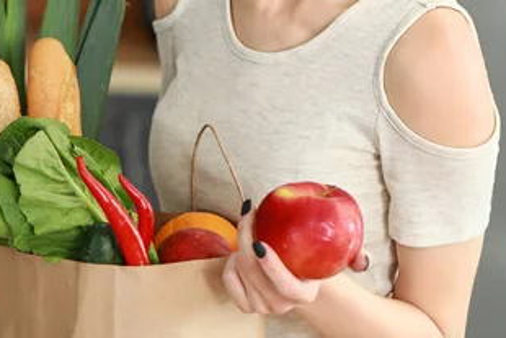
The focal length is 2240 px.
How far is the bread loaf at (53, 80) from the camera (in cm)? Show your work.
Endpoints: (38, 39), (80, 135)
True size ≈ 9.3 cm
Apparent size = √((80 - 38)² + (135 - 39)²) = 105 px
Distance from the camera = focal length × true size / apparent size = 2240 × 9.3 / 105 = 198.4 cm
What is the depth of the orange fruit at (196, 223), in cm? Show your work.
Endpoints: (156, 232), (237, 232)
True size ≈ 6.8 cm
Apparent size = 237 - 156 = 81 px
Distance from the camera = focal length × true size / apparent size = 2240 × 6.8 / 81 = 188.0 cm
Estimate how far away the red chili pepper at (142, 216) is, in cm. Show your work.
Endpoints: (122, 173), (149, 248)
True size ≈ 6.6 cm
Apparent size = √((149 - 122)² + (248 - 173)²) = 80 px
Distance from the camera = focal length × true size / apparent size = 2240 × 6.6 / 80 = 184.8 cm
